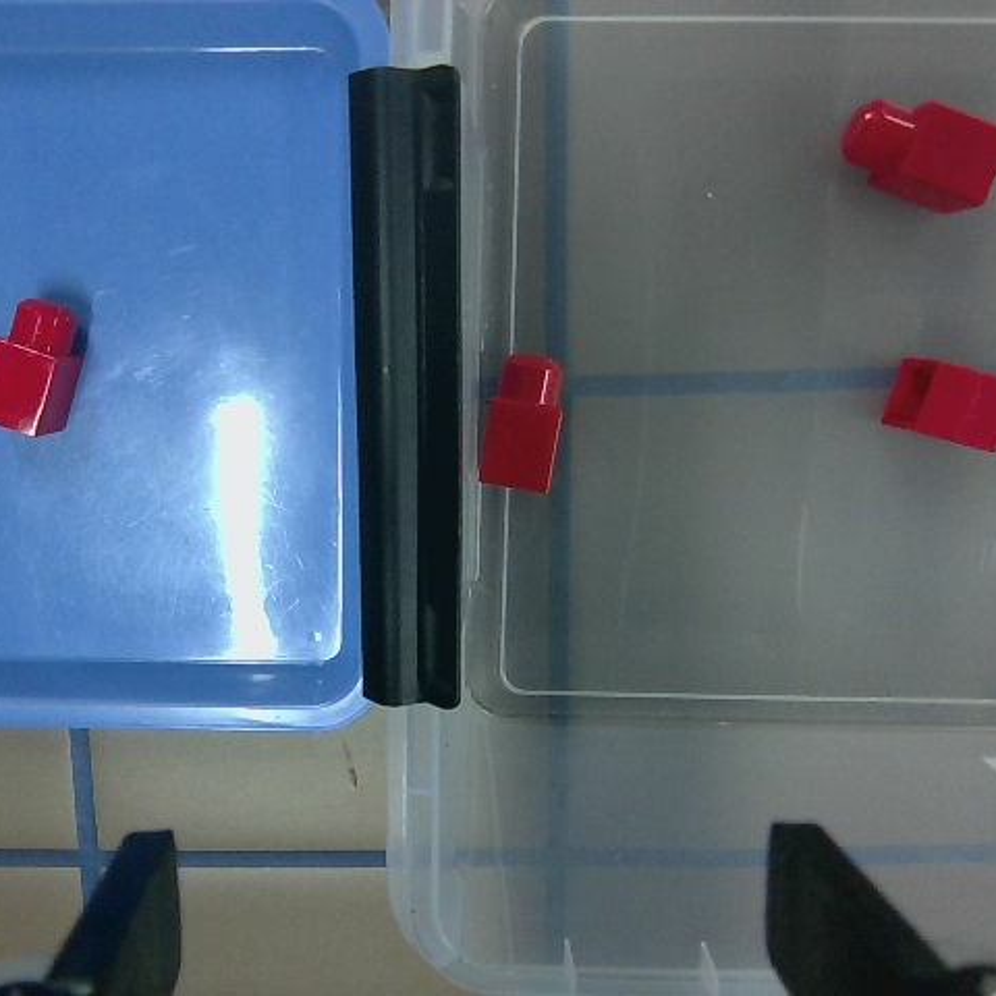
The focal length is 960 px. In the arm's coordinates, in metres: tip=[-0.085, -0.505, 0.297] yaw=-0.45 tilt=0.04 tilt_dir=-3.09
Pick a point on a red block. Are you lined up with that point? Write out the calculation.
Red block: pixel (936, 154)
Going straight down, the gripper lands at: (451, 647)
Error right in the image ≈ 0.200 m
Error up in the image ≈ 0.161 m
Image right, in the arm's axes = (cos(yaw), sin(yaw)) = (cos(-0.45), sin(-0.45)) = (0.900, -0.435)
Image up, in the arm's axes = (-sin(yaw), cos(yaw)) = (0.435, 0.900)
Move = error right × image right + error up × image up = 0.200 × (0.900, -0.435) + 0.161 × (0.435, 0.900) = (0.250, 0.058) m
New position = tip + move = (-0.085, -0.505) + (0.250, 0.058) = (0.165, -0.447) m
Distance to move = √(0.250² + 0.058²) = 0.257 m
Lined up (within 0.02 m)? 0.257 ≥ 0.02, so no
